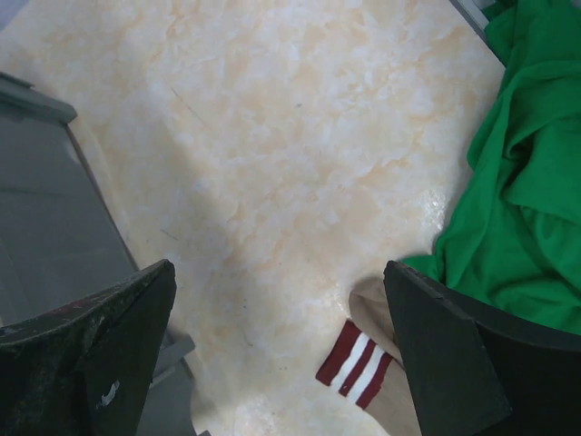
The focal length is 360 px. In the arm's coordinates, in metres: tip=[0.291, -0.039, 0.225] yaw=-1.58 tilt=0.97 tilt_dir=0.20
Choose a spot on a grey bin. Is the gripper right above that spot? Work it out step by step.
Grey bin: at (45, 209)
Where the gripper would land: (343, 255)
Offset right in the picture ~ -0.267 m
Offset up in the picture ~ 0.041 m
Picture right, in the arm's axes = (cos(yaw), sin(yaw)) = (cos(-1.58), sin(-1.58)) = (-0.009, -1.000)
Picture up, in the arm's axes = (-sin(yaw), cos(yaw)) = (1.000, -0.009)
Move = offset right * picture right + offset up * picture up = -0.267 * (-0.009, -1.000) + 0.041 * (1.000, -0.009) = (0.043, 0.267) m
Goal = tip + move = (0.291, -0.039) + (0.043, 0.267) = (0.334, 0.228) m
Length of the move = sqrt(0.043**2 + 0.267**2) = 0.270 m
Lined up (within 0.02 m)? 0.270 >= 0.02, so no
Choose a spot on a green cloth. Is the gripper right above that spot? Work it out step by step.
Green cloth: at (526, 200)
Where the gripper would land: (343, 255)
Offset right in the picture ~ 0.149 m
Offset up in the picture ~ 0.046 m
Picture right, in the arm's axes = (cos(yaw), sin(yaw)) = (cos(-1.58), sin(-1.58)) = (-0.009, -1.000)
Picture up, in the arm's axes = (-sin(yaw), cos(yaw)) = (1.000, -0.009)
Move = offset right * picture right + offset up * picture up = 0.149 * (-0.009, -1.000) + 0.046 * (1.000, -0.009) = (0.045, -0.149) m
Goal = tip + move = (0.291, -0.039) + (0.045, -0.149) = (0.336, -0.188) m
Length of the move = sqrt(0.045**2 + (-0.149)**2) = 0.156 m
Lined up (within 0.02 m)? 0.156 >= 0.02, so no
